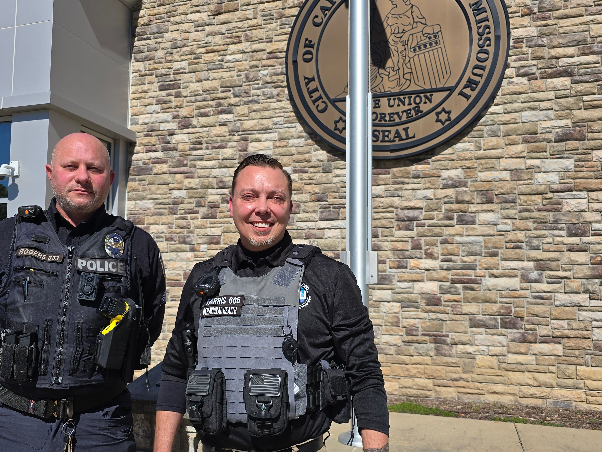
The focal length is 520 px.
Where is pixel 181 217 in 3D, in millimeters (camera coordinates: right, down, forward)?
(-1786, -126, 7723)

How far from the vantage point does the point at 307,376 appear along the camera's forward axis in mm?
1783

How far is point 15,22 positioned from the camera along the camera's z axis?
6.58 m

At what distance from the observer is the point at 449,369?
253 inches

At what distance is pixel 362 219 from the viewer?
207 inches

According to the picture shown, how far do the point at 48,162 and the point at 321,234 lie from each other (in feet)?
11.7

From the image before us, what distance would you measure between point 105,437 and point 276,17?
265 inches

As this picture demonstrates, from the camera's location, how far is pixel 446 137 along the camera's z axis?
263 inches

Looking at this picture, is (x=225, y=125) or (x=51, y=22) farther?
(x=225, y=125)

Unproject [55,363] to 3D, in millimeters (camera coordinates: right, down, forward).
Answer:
(-971, 543, 2006)

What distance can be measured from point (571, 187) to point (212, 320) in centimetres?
567

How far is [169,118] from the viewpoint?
7963 millimetres

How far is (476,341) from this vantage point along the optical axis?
20.9 ft

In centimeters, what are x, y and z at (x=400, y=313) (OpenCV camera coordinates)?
(126, 112, 665)

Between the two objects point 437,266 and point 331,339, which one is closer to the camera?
point 331,339

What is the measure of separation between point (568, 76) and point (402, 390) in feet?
14.1

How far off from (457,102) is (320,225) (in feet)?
7.66

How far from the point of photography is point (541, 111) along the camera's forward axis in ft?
21.2

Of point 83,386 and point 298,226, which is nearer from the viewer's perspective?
point 83,386

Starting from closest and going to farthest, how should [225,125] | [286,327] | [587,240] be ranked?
[286,327], [587,240], [225,125]

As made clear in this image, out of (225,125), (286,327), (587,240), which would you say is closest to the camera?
(286,327)

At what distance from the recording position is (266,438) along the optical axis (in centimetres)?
175

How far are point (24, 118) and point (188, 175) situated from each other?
2295 millimetres
